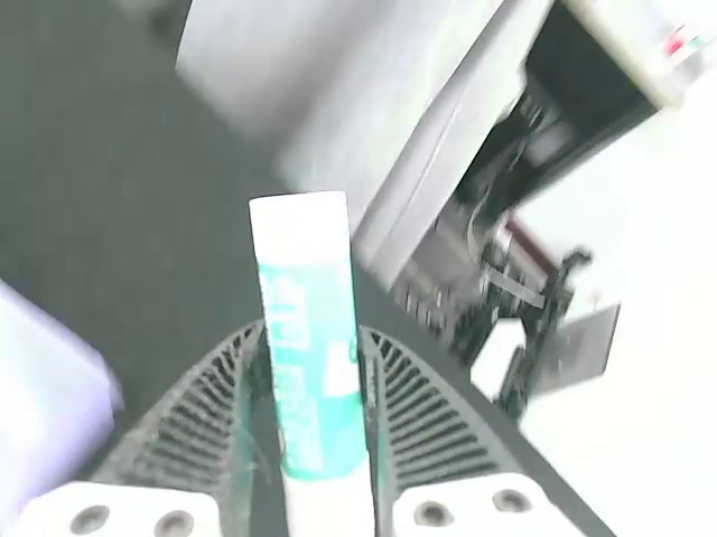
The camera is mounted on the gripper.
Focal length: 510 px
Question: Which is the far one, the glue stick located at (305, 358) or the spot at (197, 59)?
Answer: The spot at (197, 59).

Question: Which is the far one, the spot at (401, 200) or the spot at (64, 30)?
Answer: The spot at (401, 200).

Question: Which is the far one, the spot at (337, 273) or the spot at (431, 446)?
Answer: The spot at (337, 273).

